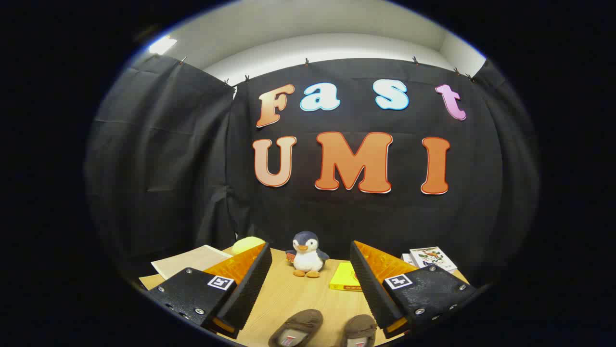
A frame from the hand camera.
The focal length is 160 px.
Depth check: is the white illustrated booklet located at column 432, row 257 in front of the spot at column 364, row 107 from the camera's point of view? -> Yes
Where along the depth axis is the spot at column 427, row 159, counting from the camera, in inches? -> 22.9 inches
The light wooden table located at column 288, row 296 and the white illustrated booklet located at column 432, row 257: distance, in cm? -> 56.4 centimetres
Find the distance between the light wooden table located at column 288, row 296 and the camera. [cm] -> 38.1 centimetres
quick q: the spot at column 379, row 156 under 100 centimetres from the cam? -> Yes
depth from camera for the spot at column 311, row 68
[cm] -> 76.9 centimetres
